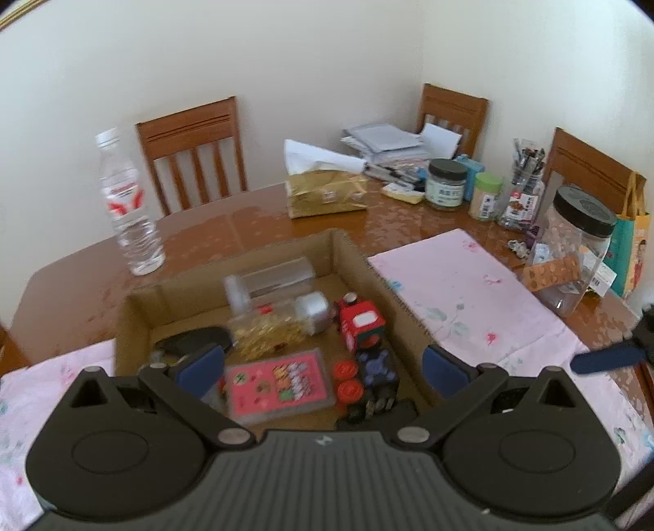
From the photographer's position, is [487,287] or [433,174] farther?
[433,174]

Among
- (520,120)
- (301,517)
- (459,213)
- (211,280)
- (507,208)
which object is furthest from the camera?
(520,120)

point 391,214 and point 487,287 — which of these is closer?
point 487,287

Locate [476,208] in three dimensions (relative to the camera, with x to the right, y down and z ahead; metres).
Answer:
(0.264, -0.115, 0.469)

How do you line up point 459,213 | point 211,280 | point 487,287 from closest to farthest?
point 211,280, point 487,287, point 459,213

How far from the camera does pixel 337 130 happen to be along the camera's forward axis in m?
1.252

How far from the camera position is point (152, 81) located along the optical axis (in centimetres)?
79.3

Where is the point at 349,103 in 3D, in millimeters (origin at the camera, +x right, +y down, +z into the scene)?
(114, -760, 1195)

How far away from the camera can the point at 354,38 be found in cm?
100.4

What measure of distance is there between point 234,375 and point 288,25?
48.16 inches

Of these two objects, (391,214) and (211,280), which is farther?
(391,214)

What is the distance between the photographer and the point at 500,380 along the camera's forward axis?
7.9cm

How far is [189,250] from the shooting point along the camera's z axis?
0.444 metres

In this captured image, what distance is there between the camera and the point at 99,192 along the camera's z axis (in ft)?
3.021

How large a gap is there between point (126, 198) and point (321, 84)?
3.462 feet

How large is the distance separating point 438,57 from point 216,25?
97.5 cm

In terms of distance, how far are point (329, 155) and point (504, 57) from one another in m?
1.019

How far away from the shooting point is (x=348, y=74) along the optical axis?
110.5 cm

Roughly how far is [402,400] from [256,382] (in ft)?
0.400

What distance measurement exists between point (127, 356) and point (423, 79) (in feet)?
5.196

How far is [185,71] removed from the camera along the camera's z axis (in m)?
0.831

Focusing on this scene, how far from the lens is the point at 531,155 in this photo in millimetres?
372

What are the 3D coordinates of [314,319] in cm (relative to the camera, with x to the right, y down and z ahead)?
(-0.9, 4.0, 27.4)
